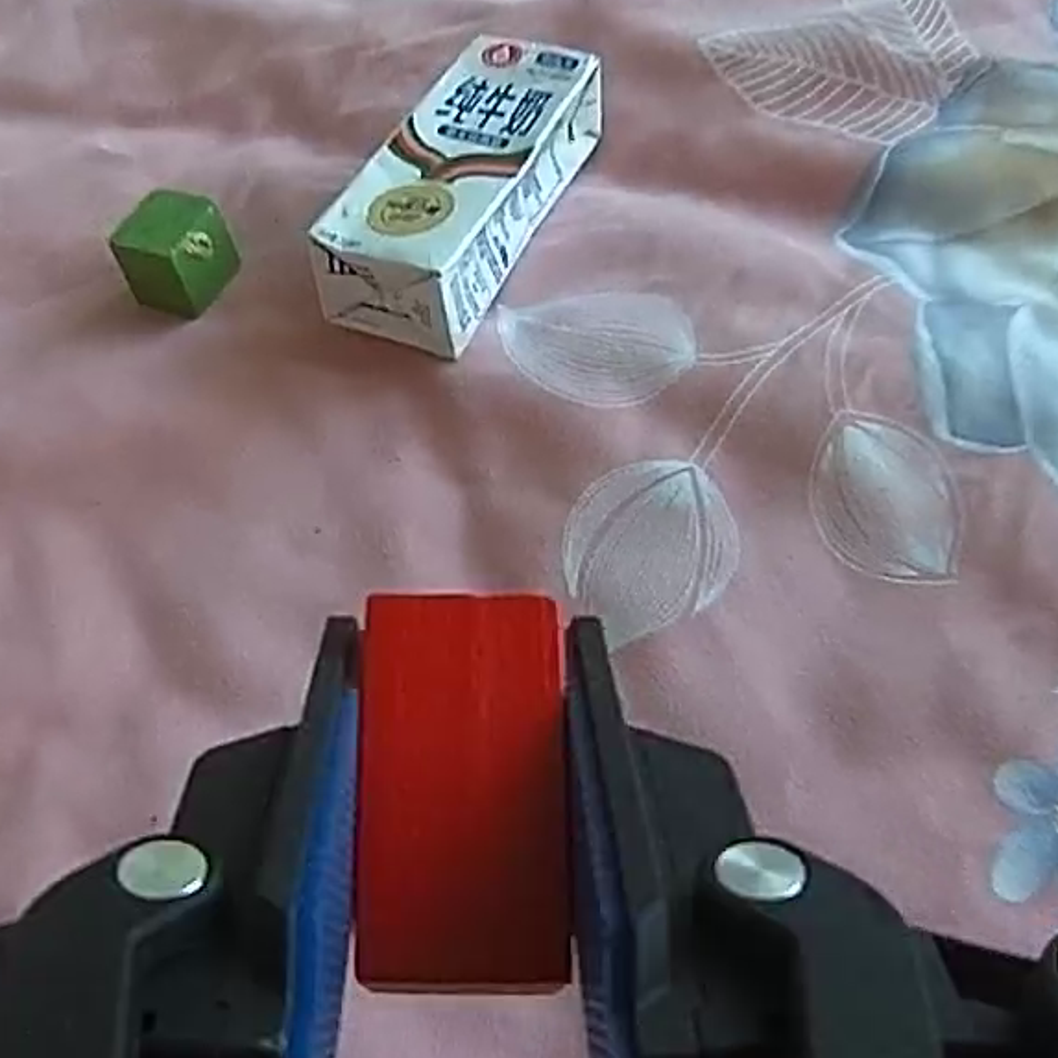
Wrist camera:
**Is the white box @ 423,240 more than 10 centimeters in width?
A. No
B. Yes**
A

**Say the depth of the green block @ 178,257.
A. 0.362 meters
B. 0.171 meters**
A

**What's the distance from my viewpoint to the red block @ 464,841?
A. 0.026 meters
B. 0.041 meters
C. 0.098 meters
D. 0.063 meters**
C

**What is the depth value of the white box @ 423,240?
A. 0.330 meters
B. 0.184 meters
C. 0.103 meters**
A

